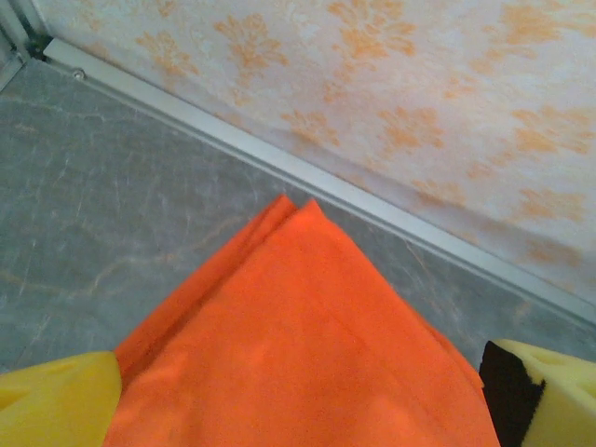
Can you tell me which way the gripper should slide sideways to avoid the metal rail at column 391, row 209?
Left
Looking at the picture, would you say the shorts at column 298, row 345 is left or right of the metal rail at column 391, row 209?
Left
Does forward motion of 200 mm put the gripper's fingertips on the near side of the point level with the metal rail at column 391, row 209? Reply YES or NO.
YES
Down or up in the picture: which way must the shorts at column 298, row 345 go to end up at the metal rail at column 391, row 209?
Up
